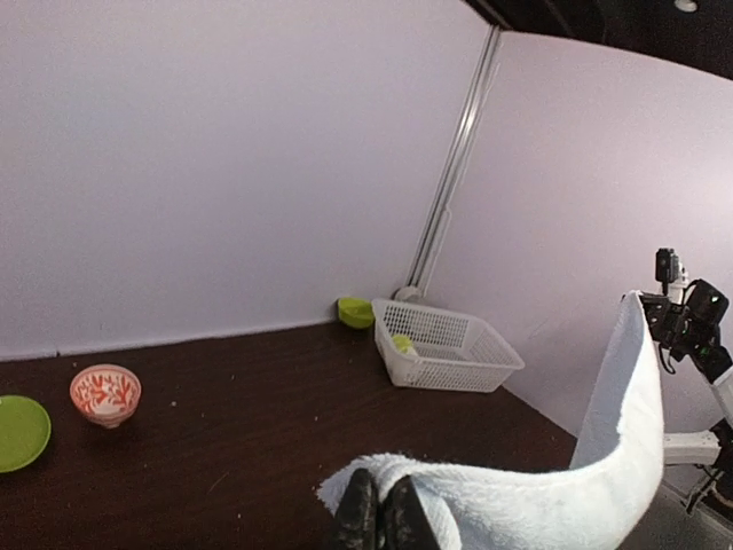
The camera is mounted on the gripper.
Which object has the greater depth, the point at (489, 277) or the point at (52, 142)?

the point at (489, 277)

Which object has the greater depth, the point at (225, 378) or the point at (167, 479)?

the point at (225, 378)

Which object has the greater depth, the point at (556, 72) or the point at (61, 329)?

the point at (556, 72)

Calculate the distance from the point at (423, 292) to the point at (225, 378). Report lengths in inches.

27.8 in

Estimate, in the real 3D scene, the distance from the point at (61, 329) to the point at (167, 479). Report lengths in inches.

14.8 in

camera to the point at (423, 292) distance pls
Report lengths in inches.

47.7 in

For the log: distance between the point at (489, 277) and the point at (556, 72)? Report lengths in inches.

23.7 in

